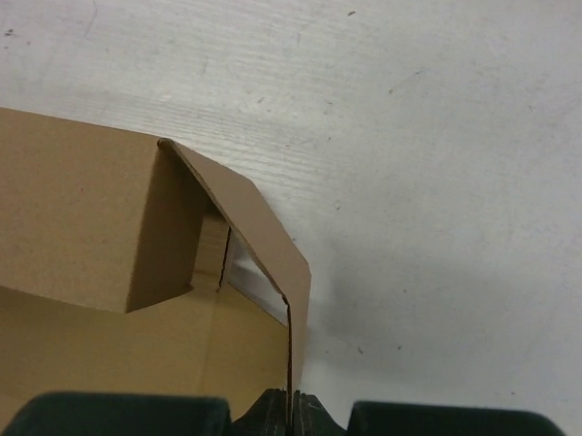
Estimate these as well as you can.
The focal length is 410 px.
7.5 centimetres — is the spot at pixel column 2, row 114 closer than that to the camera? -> no
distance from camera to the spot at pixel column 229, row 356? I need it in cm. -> about 20.2 centimetres
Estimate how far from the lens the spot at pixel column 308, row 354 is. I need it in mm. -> about 214 millimetres
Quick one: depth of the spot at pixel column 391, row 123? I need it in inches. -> about 8.5 inches
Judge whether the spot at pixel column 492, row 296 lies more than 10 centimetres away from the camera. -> yes
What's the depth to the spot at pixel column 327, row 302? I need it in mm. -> about 215 millimetres
